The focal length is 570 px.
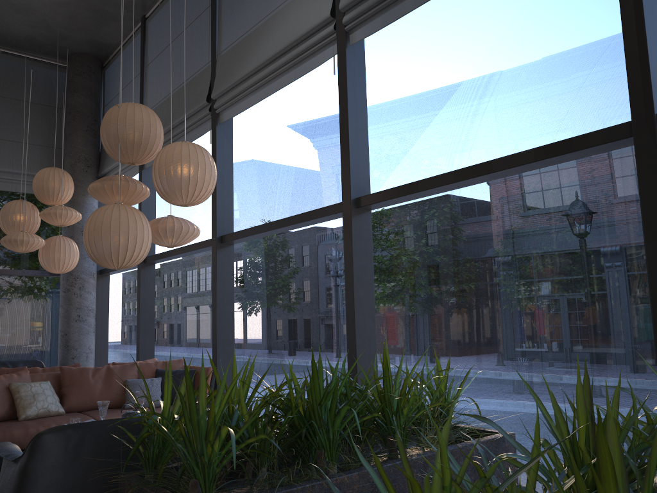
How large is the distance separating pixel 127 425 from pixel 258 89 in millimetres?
3570

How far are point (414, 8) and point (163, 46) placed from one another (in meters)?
4.42

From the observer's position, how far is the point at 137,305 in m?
7.30

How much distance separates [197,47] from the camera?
6376 mm

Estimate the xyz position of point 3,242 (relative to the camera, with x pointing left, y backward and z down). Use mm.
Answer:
(3728, -6526, -48)

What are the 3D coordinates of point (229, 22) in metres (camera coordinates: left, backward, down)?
(1.01, -5.82, -2.29)

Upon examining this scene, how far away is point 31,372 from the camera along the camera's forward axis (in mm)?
5468

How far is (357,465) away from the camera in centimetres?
268

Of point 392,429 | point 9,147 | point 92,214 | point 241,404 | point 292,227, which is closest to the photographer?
point 241,404

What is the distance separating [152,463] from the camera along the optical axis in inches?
90.5

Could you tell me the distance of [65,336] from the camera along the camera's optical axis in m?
8.19

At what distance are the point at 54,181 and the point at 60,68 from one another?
3.13 metres

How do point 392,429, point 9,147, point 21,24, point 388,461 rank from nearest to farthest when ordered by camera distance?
point 388,461 → point 392,429 → point 21,24 → point 9,147

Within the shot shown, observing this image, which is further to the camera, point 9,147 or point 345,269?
point 9,147

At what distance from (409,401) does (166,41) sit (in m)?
6.05

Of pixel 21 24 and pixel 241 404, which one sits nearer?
pixel 241 404

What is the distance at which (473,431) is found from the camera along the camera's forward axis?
313 centimetres

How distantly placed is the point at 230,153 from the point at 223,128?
0.27 m

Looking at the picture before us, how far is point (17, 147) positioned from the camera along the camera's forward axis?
8.49 meters

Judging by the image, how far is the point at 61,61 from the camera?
29.6 ft

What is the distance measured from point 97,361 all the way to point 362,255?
603 centimetres

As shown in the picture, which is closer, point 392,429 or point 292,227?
point 392,429

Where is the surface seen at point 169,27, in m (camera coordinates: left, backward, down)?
(1.99, -7.09, -2.72)
